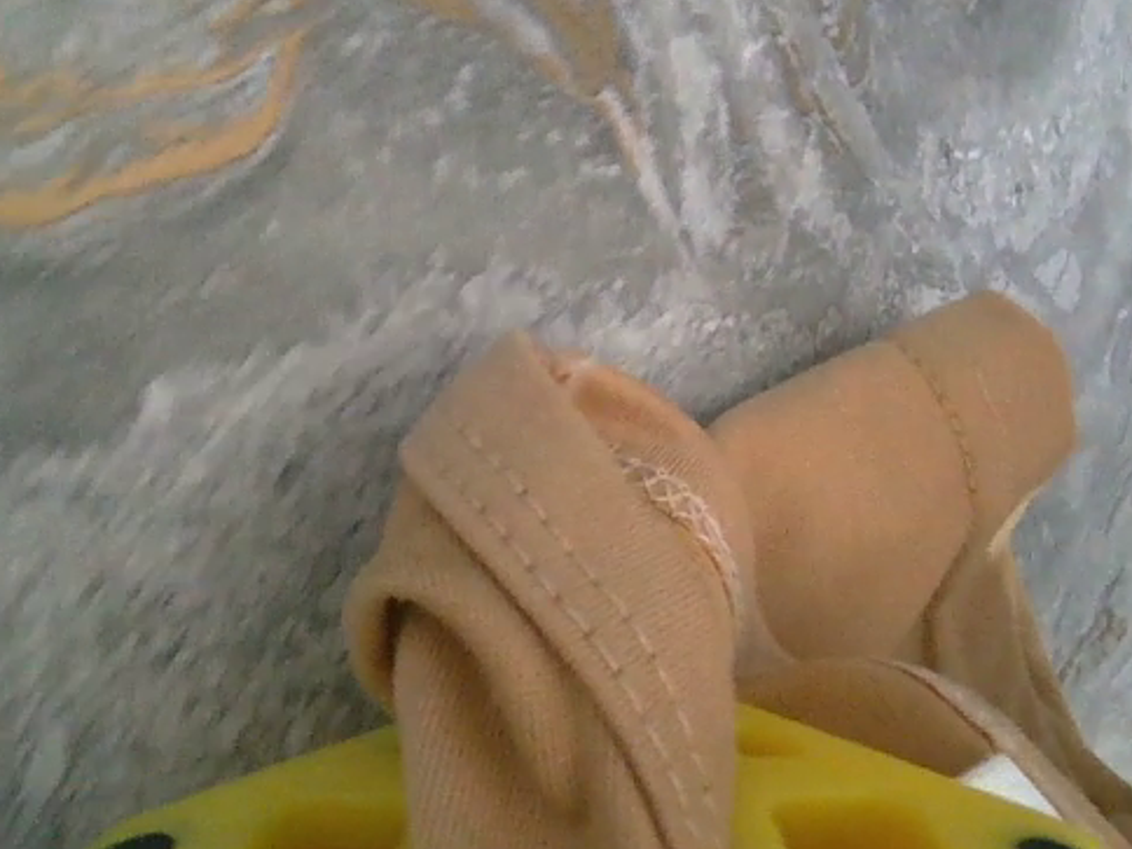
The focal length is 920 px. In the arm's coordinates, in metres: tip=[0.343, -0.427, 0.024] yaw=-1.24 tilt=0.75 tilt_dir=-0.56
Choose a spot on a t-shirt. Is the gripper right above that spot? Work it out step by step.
T-shirt: at (590, 613)
Where the gripper would land: (540, 723)
Gap right in the image ≈ -0.016 m, after correcting for the viewing angle (in raw pixels, the point is right of the landing spot)
Gap up in the image ≈ 0.020 m
Image right, in the arm's axes = (cos(yaw), sin(yaw)) = (cos(-1.24), sin(-1.24)) = (0.325, -0.946)
Image up, in the arm's axes = (-sin(yaw), cos(yaw)) = (0.946, 0.325)
Move = gap right · image right + gap up · image up = -0.016 · (0.325, -0.946) + 0.020 · (0.946, 0.325) = (0.014, 0.022) m
Target = tip + move = (0.343, -0.427) + (0.014, 0.022) = (0.357, -0.405) m
Distance to move = √(0.014² + 0.022²) = 0.026 m
Lined up (within 0.02 m)? 0.026 ≥ 0.02, so no
